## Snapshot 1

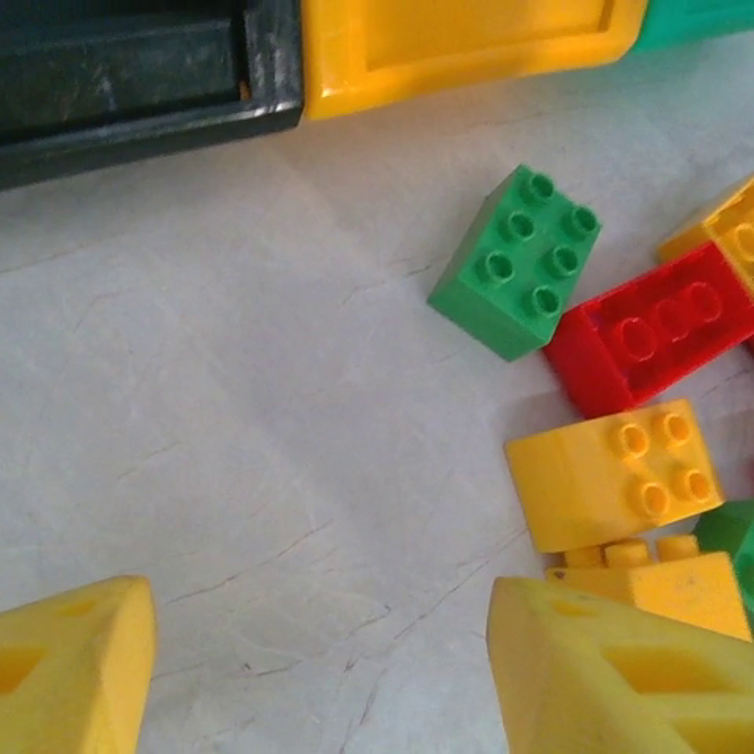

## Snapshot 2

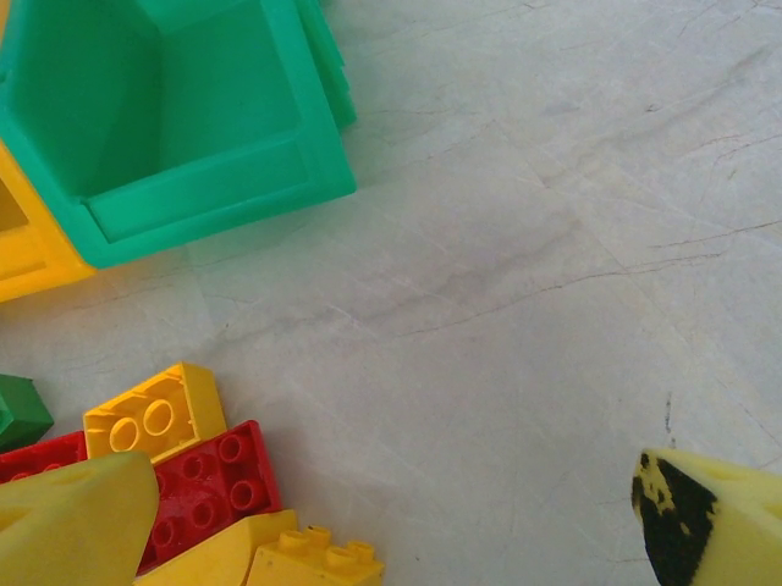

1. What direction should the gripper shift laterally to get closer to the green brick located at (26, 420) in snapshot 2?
left
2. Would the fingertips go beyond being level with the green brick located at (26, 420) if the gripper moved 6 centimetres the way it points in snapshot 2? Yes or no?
no
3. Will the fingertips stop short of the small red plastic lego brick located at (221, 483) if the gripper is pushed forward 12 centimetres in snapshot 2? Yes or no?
no
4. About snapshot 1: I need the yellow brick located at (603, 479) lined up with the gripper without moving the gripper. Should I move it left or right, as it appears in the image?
left
